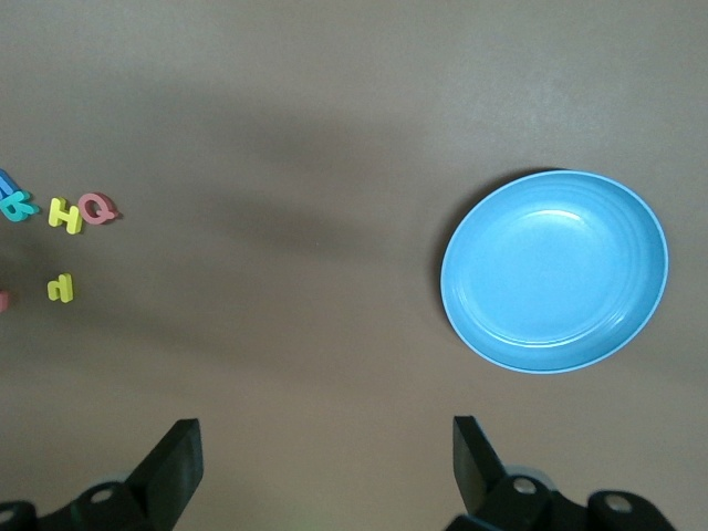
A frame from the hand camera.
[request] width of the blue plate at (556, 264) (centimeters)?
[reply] 19.5
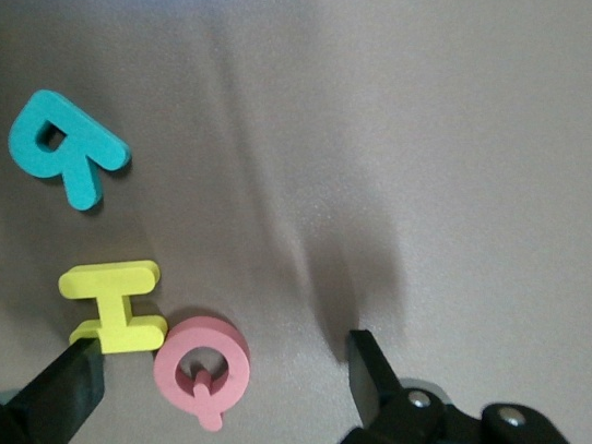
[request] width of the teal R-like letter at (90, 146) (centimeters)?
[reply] 2.9
